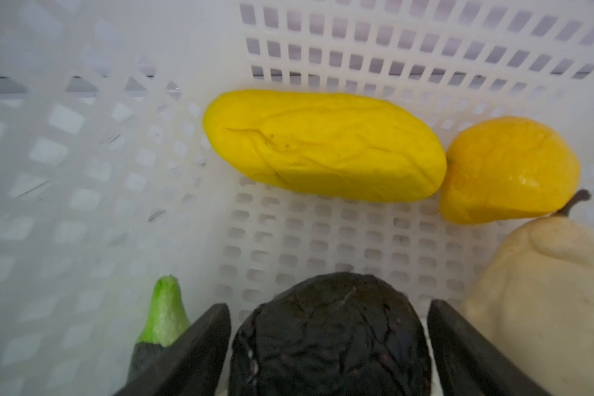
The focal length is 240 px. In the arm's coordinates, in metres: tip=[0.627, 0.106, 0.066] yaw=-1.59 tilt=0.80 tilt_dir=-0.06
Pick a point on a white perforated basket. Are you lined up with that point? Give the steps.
White perforated basket: pixel (430, 30)
Going straight down, the gripper lands at: (323, 313)
Gap right in the image ≈ 0.047 m
Gap up in the image ≈ 0.108 m
Image right, in the arm's axes = (cos(yaw), sin(yaw)) = (cos(-1.59), sin(-1.59)) = (-0.019, -1.000)
Image up, in the arm's axes = (-sin(yaw), cos(yaw)) = (1.000, -0.019)
Move = gap right × image right + gap up × image up = 0.047 × (-0.019, -1.000) + 0.108 × (1.000, -0.019) = (0.107, -0.049) m
Target = tip + move = (0.627, 0.106) + (0.107, -0.049) = (0.734, 0.057) m
Length of the move = √(0.107² + (-0.049)²) = 0.118 m
Lined up (within 0.02 m)? 0.118 ≥ 0.02, so no
